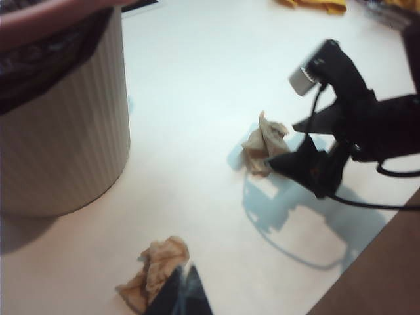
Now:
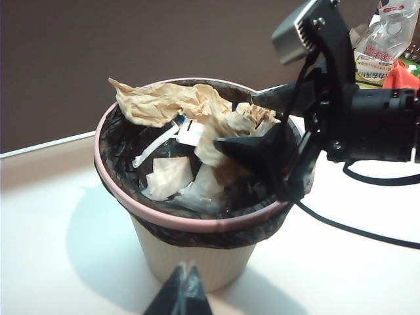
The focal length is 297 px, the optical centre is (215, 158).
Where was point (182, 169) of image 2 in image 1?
out of view
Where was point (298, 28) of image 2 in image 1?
moved
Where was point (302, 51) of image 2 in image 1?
moved
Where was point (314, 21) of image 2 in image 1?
moved
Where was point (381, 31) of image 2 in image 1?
out of view
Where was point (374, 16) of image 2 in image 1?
out of view
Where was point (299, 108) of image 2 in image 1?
moved
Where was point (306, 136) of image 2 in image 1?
moved
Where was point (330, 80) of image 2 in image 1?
moved
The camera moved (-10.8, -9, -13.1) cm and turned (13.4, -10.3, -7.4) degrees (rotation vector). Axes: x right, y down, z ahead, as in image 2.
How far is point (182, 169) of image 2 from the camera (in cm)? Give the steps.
Same point in image 1: out of view, so can't triangulate
Estimated depth ≈ 35.6 cm
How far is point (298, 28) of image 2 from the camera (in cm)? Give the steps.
Same point in image 1: it moved, so can't triangulate
Estimated depth ≈ 21.3 cm
